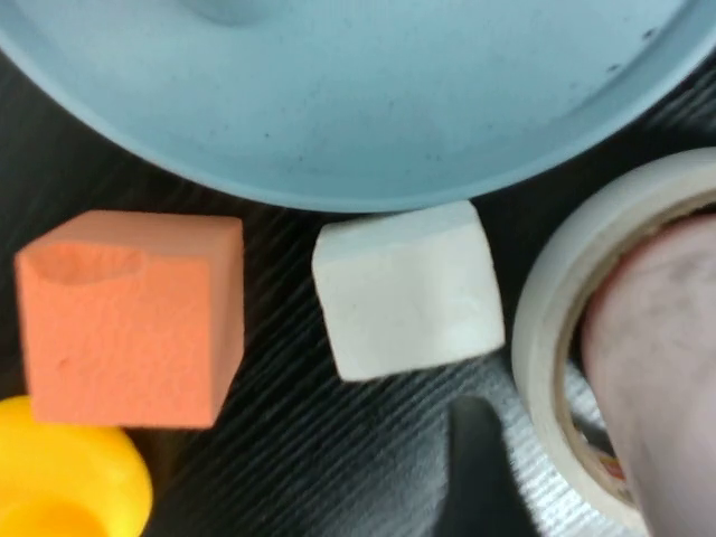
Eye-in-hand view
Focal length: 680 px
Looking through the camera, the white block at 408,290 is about 0.137 m away.
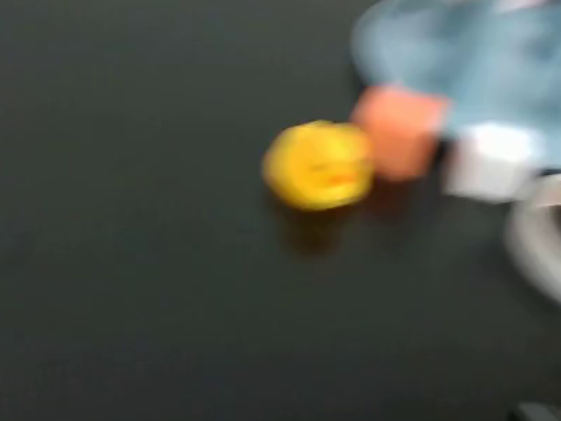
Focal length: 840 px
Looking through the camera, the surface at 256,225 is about 0.432 m away.
